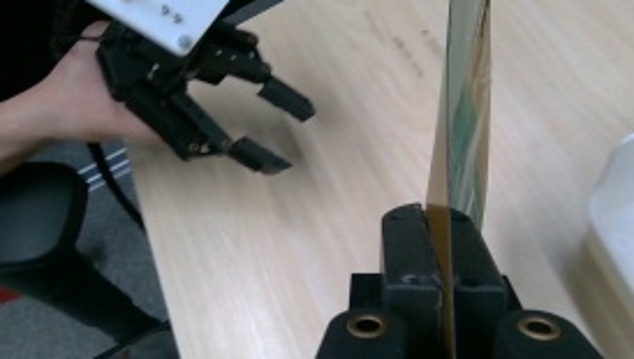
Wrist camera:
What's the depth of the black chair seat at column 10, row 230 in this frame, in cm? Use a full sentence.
The distance from the camera to the black chair seat at column 10, row 230 is 42 cm.
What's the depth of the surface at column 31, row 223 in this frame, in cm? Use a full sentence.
The distance from the camera to the surface at column 31, row 223 is 42 cm.
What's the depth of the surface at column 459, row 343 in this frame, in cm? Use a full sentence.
The distance from the camera to the surface at column 459, row 343 is 8 cm.
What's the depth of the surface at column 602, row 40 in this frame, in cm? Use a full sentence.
The distance from the camera to the surface at column 602, row 40 is 38 cm.
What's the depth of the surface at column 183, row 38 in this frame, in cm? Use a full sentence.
The distance from the camera to the surface at column 183, row 38 is 29 cm.
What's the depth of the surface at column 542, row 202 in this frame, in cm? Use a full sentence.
The distance from the camera to the surface at column 542, row 202 is 34 cm.
